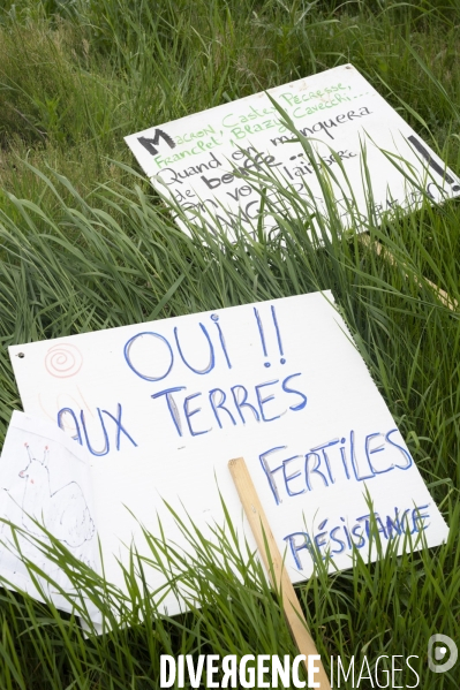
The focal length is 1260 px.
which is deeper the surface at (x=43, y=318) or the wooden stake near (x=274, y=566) surface at (x=43, y=318)
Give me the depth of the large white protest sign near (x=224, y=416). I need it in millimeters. 2388
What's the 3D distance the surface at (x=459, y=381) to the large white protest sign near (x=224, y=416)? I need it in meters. 0.458
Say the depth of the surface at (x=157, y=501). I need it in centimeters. 225.8
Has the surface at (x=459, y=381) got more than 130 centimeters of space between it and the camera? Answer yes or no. yes
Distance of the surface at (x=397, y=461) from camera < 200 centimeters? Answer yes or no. no
